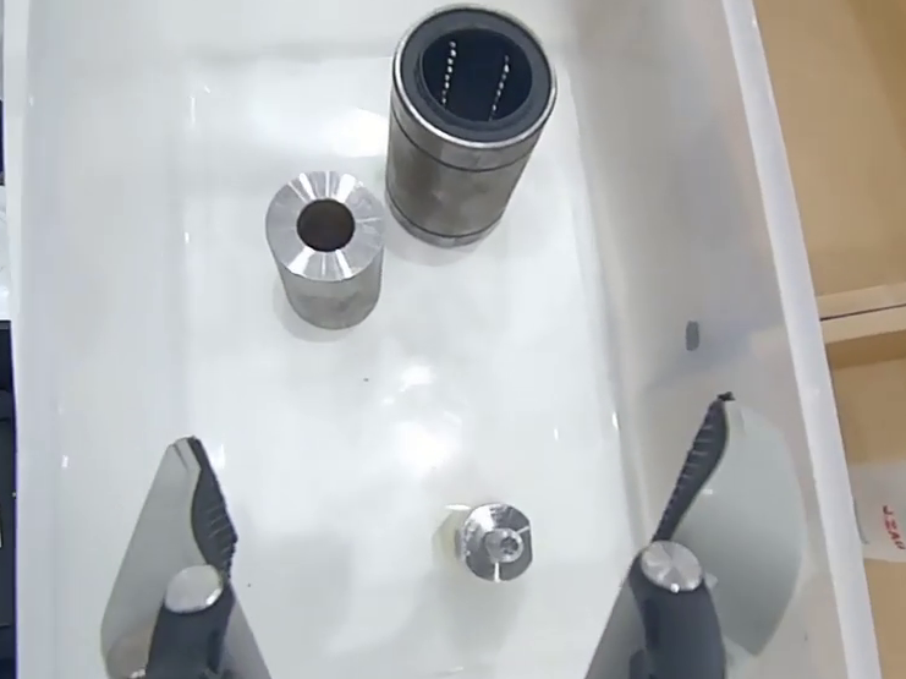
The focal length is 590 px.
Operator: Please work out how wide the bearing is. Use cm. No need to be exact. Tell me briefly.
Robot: The estimated width of the bearing is 5cm.
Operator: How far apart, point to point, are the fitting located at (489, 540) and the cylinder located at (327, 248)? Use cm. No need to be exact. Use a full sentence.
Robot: A string stretched from the fitting to the cylinder would measure 11cm.
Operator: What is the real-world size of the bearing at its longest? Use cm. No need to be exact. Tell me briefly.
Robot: Along its longest axis, the bearing measures 8cm.
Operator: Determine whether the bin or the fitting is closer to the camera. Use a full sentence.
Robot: From the camera's viewpoint, the closer of the bin and the fitting is the bin.
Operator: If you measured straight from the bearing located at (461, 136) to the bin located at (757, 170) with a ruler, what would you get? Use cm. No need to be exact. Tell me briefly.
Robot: Going straight from the bearing to the bin covers 9cm.
